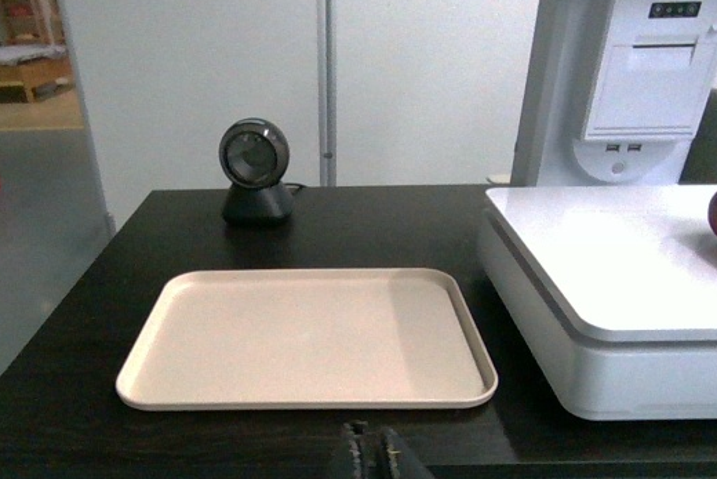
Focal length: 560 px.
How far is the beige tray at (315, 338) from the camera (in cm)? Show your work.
Actual size ≈ 29.9 cm
Endpoints: (136, 340), (478, 338)
Apparent size = √((478 - 136)² + (340 - 338)²) = 342 px
Distance = focal length · actual size / apparent size = 560 · 29.9 / 342 = 49.0 cm
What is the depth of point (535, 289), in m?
0.439
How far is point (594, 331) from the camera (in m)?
0.358
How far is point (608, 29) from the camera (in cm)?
54.7
